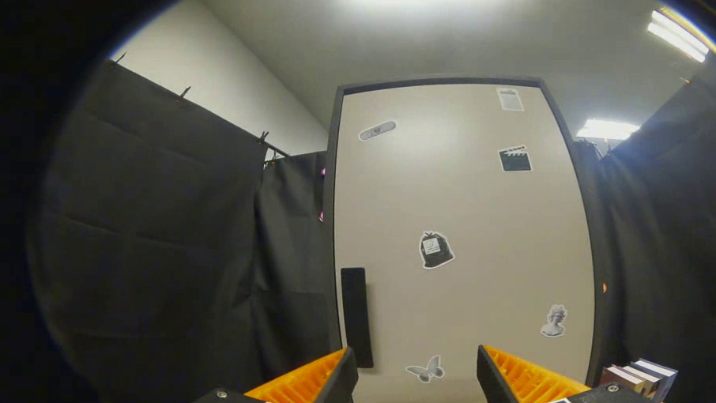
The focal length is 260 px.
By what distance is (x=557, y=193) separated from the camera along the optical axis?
0.26 meters

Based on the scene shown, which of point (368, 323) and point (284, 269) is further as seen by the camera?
point (284, 269)

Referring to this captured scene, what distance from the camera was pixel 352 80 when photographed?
2.02 meters

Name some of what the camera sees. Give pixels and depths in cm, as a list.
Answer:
- tall cabinet (461, 206): 28.8 cm
- dark vertical handle (356, 316): 26.5 cm

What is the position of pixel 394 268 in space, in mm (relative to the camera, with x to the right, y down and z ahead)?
(41, 87, 285)

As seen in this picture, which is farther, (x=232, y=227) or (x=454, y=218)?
(x=232, y=227)

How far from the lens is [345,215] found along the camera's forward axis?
32.5 cm

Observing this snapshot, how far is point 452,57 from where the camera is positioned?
1.64 metres

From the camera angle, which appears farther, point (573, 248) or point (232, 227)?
point (232, 227)

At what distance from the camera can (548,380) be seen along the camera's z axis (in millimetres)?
61

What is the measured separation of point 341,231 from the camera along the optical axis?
1.048 feet

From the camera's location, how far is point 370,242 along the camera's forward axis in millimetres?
304

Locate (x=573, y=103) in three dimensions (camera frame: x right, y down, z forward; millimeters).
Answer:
(1956, -1248, 1713)

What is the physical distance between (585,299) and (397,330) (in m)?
0.24

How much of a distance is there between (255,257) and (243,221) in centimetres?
21.0

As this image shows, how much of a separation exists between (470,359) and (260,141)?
1586mm

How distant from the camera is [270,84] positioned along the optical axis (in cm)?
183.1

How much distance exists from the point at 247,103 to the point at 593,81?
9.193 feet
